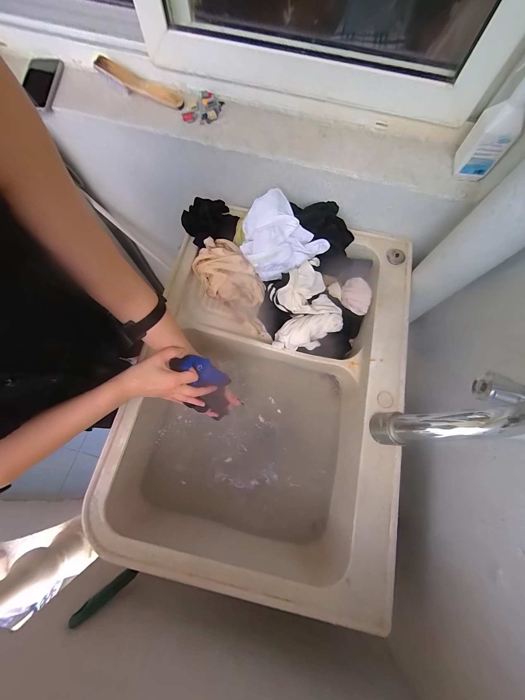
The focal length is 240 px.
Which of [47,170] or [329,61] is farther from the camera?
[329,61]

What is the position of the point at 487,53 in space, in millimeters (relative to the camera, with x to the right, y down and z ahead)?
(392, -516, 423)

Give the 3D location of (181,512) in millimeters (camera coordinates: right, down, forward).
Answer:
(-197, 398, 595)

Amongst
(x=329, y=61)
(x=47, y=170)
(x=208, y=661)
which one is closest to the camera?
(x=47, y=170)

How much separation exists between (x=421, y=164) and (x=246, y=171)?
379 millimetres

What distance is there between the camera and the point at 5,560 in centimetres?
68.1

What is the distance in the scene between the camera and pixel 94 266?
29.9cm

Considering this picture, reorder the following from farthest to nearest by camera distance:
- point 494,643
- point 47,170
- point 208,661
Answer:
point 208,661 > point 494,643 > point 47,170

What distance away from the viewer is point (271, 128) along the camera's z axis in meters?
0.57

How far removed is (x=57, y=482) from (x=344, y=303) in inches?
56.41

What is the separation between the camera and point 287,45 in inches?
18.89

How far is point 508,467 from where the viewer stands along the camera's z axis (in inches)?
15.51

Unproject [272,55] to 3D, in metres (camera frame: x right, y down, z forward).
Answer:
(0.019, -0.587, 0.485)

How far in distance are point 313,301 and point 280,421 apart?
384 millimetres

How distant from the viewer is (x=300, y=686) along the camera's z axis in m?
0.39

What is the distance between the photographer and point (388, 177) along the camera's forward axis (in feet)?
1.71

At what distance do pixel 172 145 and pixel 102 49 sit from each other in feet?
0.79

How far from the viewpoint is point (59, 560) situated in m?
0.57

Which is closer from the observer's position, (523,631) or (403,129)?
(523,631)

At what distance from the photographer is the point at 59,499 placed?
1116 millimetres

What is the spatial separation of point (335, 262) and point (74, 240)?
0.56 m

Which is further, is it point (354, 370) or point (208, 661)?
point (354, 370)

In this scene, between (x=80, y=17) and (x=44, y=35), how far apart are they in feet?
0.32
